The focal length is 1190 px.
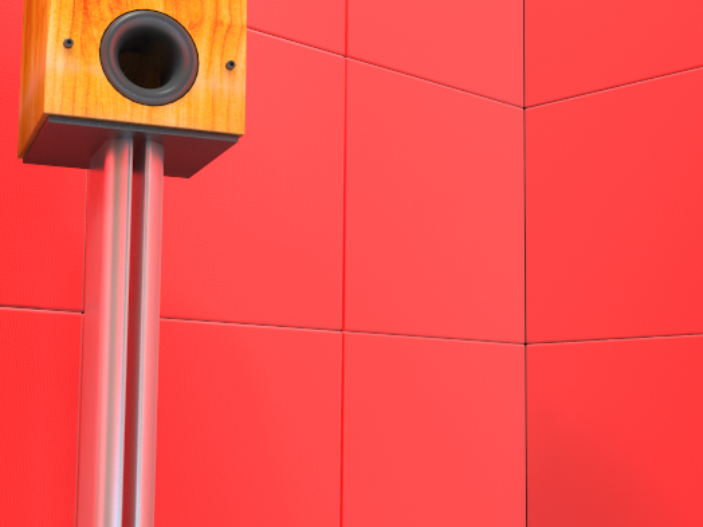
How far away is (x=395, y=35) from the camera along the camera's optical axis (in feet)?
7.44

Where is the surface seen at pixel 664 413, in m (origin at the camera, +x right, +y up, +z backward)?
(0.58, -0.28, -2.17)

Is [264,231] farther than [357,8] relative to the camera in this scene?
No

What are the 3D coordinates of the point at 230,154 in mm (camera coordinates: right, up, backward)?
(-198, 178, -1988)

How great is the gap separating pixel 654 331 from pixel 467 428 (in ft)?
1.33

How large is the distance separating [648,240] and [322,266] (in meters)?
0.63

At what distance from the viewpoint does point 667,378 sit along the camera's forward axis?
7.12 feet

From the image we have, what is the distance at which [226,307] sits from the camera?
6.41 ft

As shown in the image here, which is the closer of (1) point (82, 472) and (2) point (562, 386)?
(1) point (82, 472)

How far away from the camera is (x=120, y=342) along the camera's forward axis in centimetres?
125

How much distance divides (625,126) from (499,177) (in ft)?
0.93

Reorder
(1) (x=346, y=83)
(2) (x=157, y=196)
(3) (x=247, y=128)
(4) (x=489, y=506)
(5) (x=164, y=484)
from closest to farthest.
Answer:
1. (2) (x=157, y=196)
2. (5) (x=164, y=484)
3. (3) (x=247, y=128)
4. (1) (x=346, y=83)
5. (4) (x=489, y=506)

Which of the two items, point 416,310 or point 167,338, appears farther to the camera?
point 416,310

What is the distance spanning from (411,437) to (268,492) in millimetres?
338

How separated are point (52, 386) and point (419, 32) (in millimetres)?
1011

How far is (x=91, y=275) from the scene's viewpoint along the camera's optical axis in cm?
132

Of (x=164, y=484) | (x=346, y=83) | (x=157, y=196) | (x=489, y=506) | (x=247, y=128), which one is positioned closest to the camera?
(x=157, y=196)

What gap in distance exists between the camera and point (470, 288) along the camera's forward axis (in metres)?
2.34

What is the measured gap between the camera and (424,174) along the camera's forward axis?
90.0 inches

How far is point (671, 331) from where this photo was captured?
217cm

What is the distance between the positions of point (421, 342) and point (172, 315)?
1.80 ft

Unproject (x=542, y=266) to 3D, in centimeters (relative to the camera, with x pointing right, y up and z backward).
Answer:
(39, -1, -243)

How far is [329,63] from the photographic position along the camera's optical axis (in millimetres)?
2152
